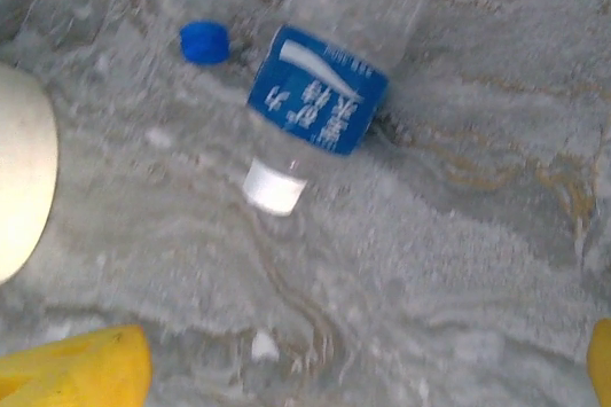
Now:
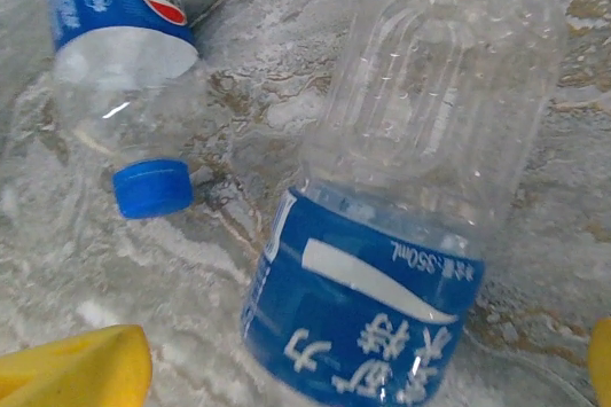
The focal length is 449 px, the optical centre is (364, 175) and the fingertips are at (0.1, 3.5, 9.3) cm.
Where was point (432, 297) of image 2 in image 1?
[346, 77]
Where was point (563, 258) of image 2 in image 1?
[443, 93]
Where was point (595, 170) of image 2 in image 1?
[469, 40]
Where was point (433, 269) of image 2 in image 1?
[347, 62]
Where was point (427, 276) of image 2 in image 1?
[343, 64]
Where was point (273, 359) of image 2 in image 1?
[259, 107]
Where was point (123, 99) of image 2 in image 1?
out of view
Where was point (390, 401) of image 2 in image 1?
[317, 133]
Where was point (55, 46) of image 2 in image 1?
out of view
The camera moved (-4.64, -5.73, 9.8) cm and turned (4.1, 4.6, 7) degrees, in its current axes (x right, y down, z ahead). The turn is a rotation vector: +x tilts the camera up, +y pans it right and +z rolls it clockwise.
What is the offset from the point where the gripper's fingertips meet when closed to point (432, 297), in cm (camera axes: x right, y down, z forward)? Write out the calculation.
Match in image 1: (346, 77)
Lens distortion: small
With the camera's turn undone = (346, 77) rotated by (-4.1, -4.6, -7) degrees = (300, 115)
Shift in y = 115 - 297 = -182 px
Pixels from centre = 115 - 175 = -60 px
Depth = (focal length · move down - pixels from centre · move ahead) / shift = (449 · (-5.73) - (-60) · 9.8) / (-182) = (-2572.77 - (-588)) / (-182) = -1984.77 / (-182) = 10.9 cm
Right of the camera = (x - centre x) · depth / focal length = (432 - 364) · 10.9 / 449 = 1.7 cm
Down from the camera = (y - centre y) · depth / focal length = (297 - 175) · 10.9 / 449 = 3.0 cm
Offset = (right, down, depth) - fingertips = (1.7, 3.0, 10.9) - (0.1, 3.5, 9.3) = (1.6, -0.5, 1.6) cm
If I closed now, would that point be between the fingertips? no
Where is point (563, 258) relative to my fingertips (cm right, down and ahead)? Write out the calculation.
Match in image 1: (443, 93)
Lens distortion: small
With the camera's turn undone = (443, 93) rotated by (-4.1, -4.6, -7) degrees = (397, 120)
Shift in x = 397 - 563 = -166 px
Pixels from centre = 397 - 364 = 33 px
Depth = (focal length · move right - pixels from centre · move ahead) / shift = (449 · (-4.64) - 33 · 9.8) / (-166) = (-2083.36 - 323.4) / (-166) = -2406.76 / (-166) = 14.5 cm
Right of the camera = (x - centre x) · depth / focal length = (563 - 364) · 14.5 / 449 = 6.4 cm
Down from the camera = (y - centre y) · depth / focal length = (258 - 175) · 14.5 / 449 = 2.7 cm
Offset = (right, down, depth) - fingertips = (6.4, 2.7, 14.5) - (0.1, 3.5, 9.3) = (6.3, -0.8, 5.2) cm
If I closed now, would that point be between the fingertips? no
